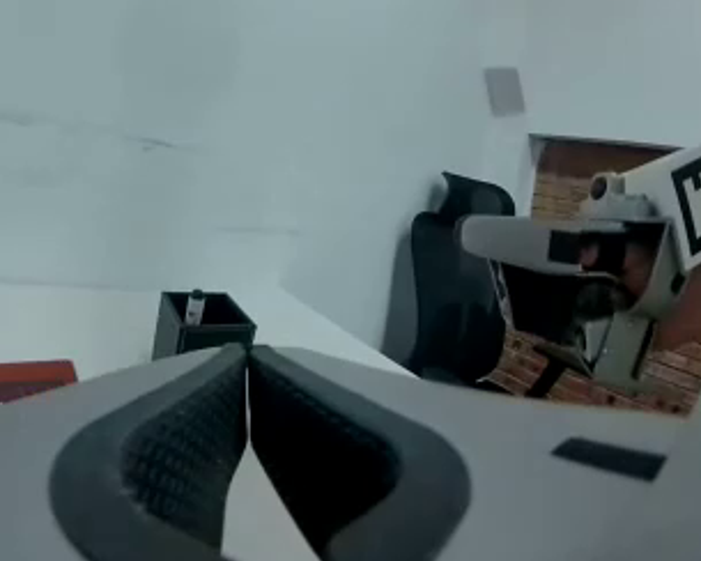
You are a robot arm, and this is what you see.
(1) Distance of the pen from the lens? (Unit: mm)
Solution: 318
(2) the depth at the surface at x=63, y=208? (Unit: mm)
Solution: 422
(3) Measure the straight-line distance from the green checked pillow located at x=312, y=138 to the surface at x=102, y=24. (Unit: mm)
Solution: can't see any green checked pillow
